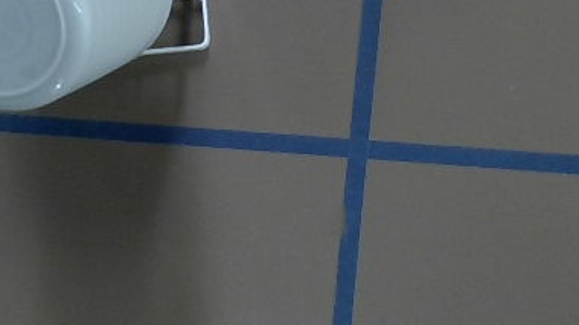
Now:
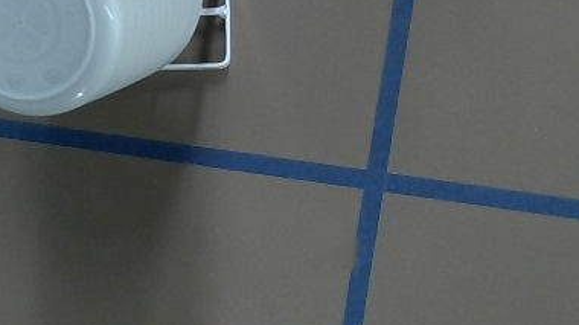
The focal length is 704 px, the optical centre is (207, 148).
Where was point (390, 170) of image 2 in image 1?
[372, 137]
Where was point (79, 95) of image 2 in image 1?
[57, 87]
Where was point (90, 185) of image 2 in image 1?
[83, 172]
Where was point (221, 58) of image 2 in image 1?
[200, 40]
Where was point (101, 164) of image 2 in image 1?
[91, 150]
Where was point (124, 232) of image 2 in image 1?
[118, 215]
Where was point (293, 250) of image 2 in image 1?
[283, 222]
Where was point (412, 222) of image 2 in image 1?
[396, 186]
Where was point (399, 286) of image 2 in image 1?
[388, 249]
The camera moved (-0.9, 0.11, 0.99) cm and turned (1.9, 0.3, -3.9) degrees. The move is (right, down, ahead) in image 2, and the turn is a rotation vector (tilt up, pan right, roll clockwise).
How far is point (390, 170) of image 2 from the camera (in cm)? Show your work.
Same point in image 1: (372, 137)
Lens distortion: small
With the camera's turn undone = (372, 137) rotated by (-1.9, -0.3, 3.9) degrees = (368, 171)
Parallax in x = 368 - 390 = -22 px
Pixels from centre = 368 - 207 = 161 px
Depth = (focal length · move right - pixels from centre · move ahead) / parallax = (704 · (-0.9) - 161 · 0.99) / (-22) = (-633.6 - 159.39) / (-22) = -792.99 / (-22) = 36.0 cm
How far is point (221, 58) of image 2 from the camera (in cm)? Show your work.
Same point in image 1: (200, 40)
Lens distortion: small
With the camera's turn undone = (200, 40) rotated by (-1.9, -0.3, 3.9) degrees = (203, 63)
Parallax in x = 203 - 221 = -18 px
Pixels from centre = 203 - 207 = -4 px
Depth = (focal length · move right - pixels from centre · move ahead) / parallax = (704 · (-0.9) - (-4) · 0.99) / (-18) = (-633.6 - (-3.96)) / (-18) = -629.64 / (-18) = 35.0 cm
